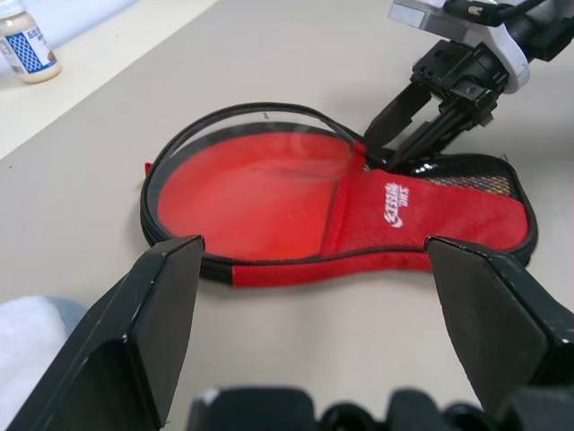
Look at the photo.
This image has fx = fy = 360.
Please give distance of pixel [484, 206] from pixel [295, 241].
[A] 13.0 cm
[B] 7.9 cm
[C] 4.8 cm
A
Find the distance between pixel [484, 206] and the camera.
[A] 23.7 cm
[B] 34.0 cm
A
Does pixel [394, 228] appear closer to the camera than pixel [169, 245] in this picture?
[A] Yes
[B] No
B
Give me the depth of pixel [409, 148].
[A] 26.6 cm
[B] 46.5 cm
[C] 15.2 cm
A
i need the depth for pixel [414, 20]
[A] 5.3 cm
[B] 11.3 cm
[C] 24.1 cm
C
